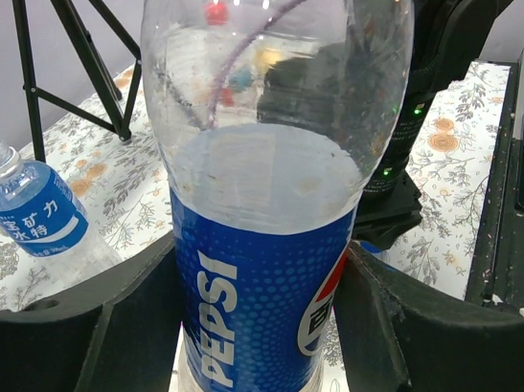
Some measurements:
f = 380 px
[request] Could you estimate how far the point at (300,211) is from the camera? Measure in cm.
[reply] I'd estimate 8.3 cm.
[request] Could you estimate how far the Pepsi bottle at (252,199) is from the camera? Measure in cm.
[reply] I'd estimate 8.1 cm.
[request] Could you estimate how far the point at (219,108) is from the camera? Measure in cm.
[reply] I'd estimate 7.2 cm.
